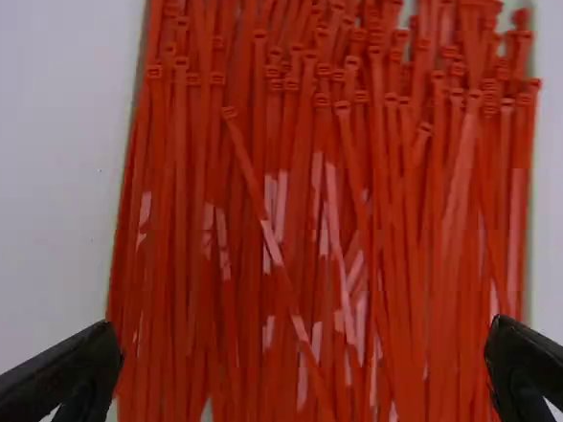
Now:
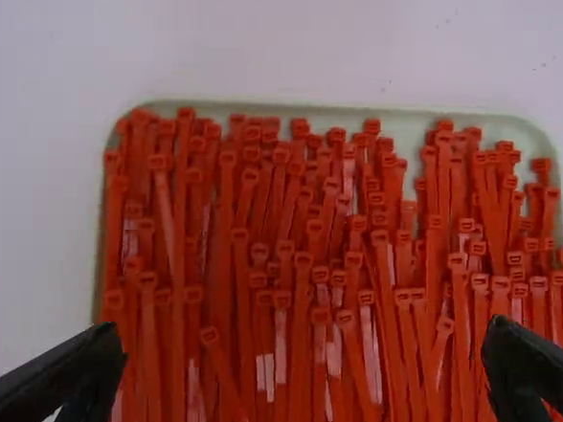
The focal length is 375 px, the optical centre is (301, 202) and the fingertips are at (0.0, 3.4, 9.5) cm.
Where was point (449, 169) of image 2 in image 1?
[440, 7]
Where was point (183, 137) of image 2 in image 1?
out of view
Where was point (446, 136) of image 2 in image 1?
out of view
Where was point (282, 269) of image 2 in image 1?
[293, 64]
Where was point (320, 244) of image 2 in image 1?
[326, 49]
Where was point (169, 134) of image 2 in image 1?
out of view
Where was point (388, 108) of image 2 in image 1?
out of view
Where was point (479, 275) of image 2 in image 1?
[456, 89]
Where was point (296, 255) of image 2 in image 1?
[305, 53]
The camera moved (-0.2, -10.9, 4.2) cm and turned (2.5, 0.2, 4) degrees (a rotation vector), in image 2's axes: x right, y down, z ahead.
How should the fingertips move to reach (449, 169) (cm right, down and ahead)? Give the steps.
Same point in image 1: (440, 7)
Lens distortion: small
With the camera's turn undone = (440, 7) rotated by (-2.5, -0.2, -4) degrees = (422, 19)
Parallax in y = 19 − 169 = -150 px
Pixels from centre = 19 − 202 = -183 px
Depth = (focal length × move down − pixels from centre × move ahead) ÷ parallax = (375 × (-10.9) − (-183) × 4.2) ÷ (-150) = (-4087.5 − (-768.6)) ÷ (-150) = -3318.9 ÷ (-150) = 22.1 cm
Right of the camera = (x − centre x) × depth ÷ focal length = (449 − 301) × 22.1 ÷ 375 = 8.7 cm
Down from the camera = (y − centre y) × depth ÷ focal length = (169 − 202) × 22.1 ÷ 375 = -1.9 cm
From the fingertips = (right, down, depth) − fingertips = (8.7, -1.9, 22.1) − (0.0, 3.4, 9.5) = (8.7, -5.3, 12.6) cm
If I closed now, would that point be between the fingertips? no
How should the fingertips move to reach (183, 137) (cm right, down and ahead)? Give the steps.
Same point in image 1: out of view, so can't triangulate
Estimated depth ≈ 20.1 cm
Right of the camera = (x − centre x) × depth ÷ focal length = (183 − 301) × 20.1 ÷ 375 = -6.3 cm
Down from the camera = (y − centre y) × depth ÷ focal length = (137 − 202) × 20.1 ÷ 375 = -3.5 cm
From the fingertips = (right, down, depth) − fingertips = (-6.3, -3.5, 20.1) − (0.0, 3.4, 9.5) = (-6.3, -6.9, 10.6) cm
If I closed now, would that point be between the fingertips? no
